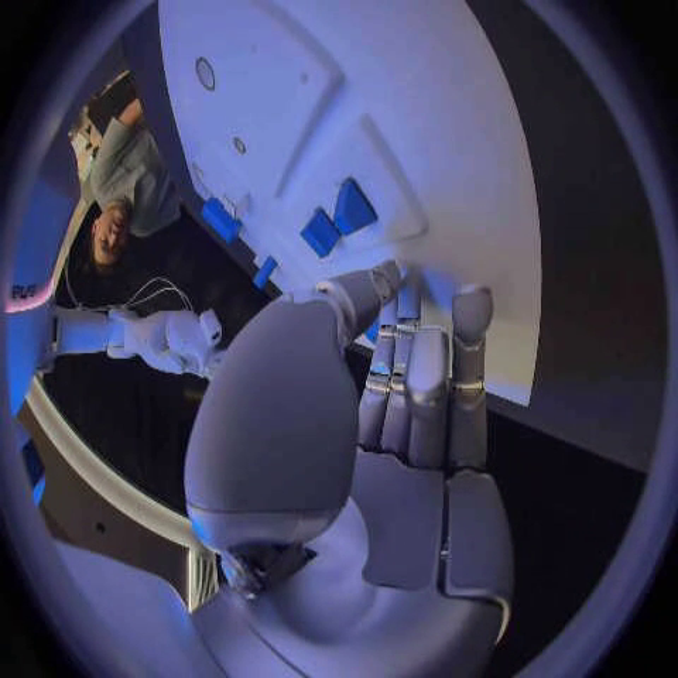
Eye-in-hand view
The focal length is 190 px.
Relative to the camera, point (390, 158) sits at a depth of 7 centimeters.
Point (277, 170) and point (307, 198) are 3 centimeters apart.
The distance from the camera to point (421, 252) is 10 centimeters.
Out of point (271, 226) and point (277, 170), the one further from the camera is point (271, 226).
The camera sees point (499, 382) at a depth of 14 centimeters.
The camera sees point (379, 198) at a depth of 9 centimeters.
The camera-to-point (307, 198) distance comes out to 12 centimeters.
